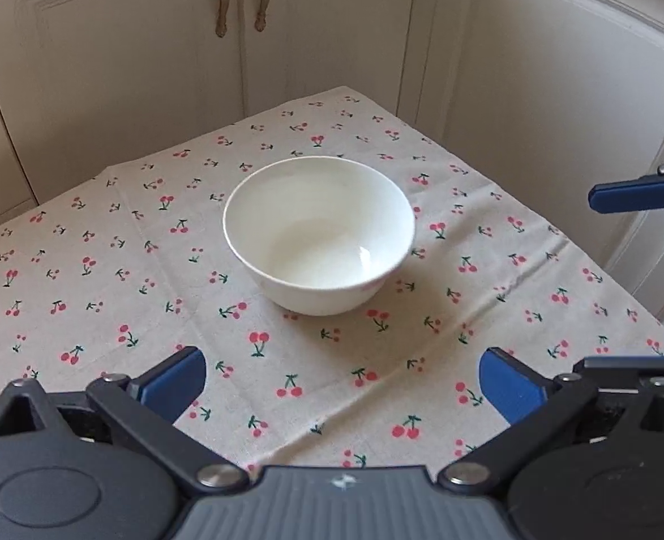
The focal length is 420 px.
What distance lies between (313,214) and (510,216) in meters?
0.17

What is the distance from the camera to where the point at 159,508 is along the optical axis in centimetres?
4.7

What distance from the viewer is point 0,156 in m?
0.44

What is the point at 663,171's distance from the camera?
0.550ft

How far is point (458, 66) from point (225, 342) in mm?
726

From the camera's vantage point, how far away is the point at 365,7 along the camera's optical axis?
0.67 m

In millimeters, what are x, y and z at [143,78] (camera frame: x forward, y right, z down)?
(524, -277, -274)

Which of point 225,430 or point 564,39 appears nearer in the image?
point 225,430

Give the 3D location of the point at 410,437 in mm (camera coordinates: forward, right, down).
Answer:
(214, 42, 91)

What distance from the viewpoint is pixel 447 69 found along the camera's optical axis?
758mm

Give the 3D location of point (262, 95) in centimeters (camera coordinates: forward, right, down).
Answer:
(68.1, -12.1, -30.0)

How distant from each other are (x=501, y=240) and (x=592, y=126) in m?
0.44

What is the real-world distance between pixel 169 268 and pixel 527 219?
287 millimetres

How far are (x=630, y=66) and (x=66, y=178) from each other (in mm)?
871

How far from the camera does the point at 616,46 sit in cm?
46.0

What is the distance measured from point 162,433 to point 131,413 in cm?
1.2

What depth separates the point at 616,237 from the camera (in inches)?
24.46

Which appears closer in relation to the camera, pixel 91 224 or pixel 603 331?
pixel 603 331

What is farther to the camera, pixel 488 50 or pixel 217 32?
pixel 488 50

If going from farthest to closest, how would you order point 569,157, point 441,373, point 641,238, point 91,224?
point 569,157
point 641,238
point 91,224
point 441,373

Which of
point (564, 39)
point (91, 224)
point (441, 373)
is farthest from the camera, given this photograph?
point (564, 39)

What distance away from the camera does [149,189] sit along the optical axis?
1.104 feet

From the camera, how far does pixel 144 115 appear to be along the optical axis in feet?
1.85
